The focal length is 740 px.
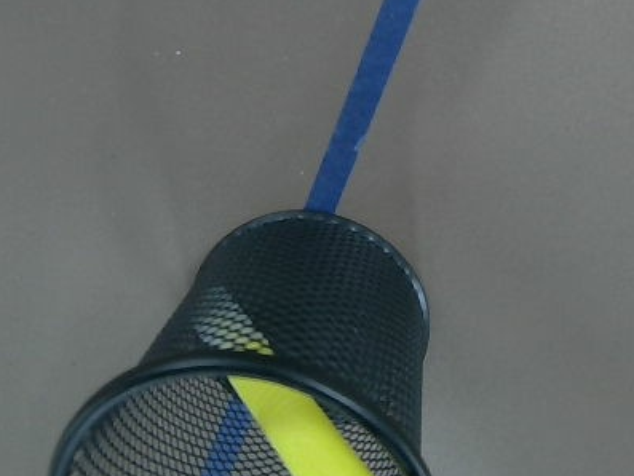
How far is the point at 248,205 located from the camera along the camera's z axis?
0.243 meters

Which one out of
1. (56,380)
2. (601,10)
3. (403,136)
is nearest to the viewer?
(601,10)

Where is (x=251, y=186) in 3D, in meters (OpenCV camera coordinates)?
(-0.021, -0.017, 0.240)

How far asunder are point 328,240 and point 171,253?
0.059 metres

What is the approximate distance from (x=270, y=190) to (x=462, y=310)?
0.075 m

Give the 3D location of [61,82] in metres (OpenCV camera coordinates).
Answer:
(-0.081, -0.050, 0.236)

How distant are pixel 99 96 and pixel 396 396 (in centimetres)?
13.3

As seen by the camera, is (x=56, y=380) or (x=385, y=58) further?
(x=56, y=380)

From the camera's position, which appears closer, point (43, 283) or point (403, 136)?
point (403, 136)

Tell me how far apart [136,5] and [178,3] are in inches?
0.51

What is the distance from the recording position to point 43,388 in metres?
0.283

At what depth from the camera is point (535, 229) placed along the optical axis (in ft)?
0.761

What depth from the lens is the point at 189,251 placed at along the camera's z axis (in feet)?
0.829

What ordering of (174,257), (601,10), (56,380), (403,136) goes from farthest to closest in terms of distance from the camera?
(56,380) > (174,257) > (403,136) > (601,10)

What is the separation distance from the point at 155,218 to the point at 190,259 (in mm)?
18

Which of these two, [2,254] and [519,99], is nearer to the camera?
[519,99]

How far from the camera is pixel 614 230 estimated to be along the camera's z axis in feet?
0.750

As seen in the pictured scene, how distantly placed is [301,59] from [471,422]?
14.0cm

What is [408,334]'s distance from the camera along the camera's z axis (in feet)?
0.698

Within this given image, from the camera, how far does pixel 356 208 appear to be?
238 millimetres

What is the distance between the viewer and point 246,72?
22.6cm

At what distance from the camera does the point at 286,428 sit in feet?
0.615

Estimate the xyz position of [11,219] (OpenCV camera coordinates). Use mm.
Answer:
(-104, -6, 258)
